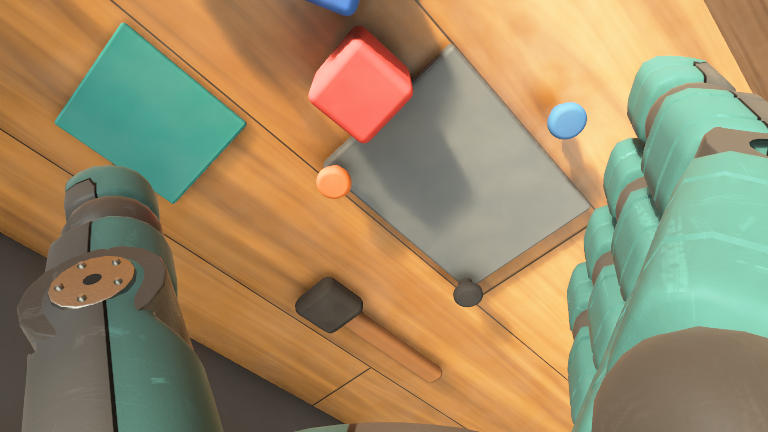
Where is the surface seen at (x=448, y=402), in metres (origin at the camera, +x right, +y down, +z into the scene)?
(0.075, 0.218, 0.541)

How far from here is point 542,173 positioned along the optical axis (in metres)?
0.359

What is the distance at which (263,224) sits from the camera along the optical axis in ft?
1.299

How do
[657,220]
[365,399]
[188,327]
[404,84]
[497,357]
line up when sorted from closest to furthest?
[657,220]
[404,84]
[188,327]
[497,357]
[365,399]

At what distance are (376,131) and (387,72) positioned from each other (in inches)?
1.52

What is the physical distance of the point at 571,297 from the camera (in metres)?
0.191

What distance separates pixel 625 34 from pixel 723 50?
0.073m

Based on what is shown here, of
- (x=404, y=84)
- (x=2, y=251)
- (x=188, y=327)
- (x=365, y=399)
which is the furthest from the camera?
(x=365, y=399)

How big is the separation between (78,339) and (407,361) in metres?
0.412

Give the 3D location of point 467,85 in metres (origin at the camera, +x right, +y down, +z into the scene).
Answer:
(0.058, -0.090, 0.320)

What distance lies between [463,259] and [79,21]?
0.332 meters

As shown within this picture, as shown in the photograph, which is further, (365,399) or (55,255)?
(365,399)

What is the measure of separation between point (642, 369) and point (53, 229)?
1.521ft

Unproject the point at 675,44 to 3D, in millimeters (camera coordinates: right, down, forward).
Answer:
(200, -118, 318)

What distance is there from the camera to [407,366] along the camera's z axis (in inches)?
18.99

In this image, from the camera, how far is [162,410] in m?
0.085

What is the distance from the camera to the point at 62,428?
0.262 feet

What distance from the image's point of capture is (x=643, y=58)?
0.323m

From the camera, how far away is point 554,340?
1.590ft

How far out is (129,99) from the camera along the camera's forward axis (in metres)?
0.328

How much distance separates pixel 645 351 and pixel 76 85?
0.384 metres

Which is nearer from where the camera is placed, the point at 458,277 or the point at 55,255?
the point at 55,255

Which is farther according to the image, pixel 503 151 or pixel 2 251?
pixel 2 251
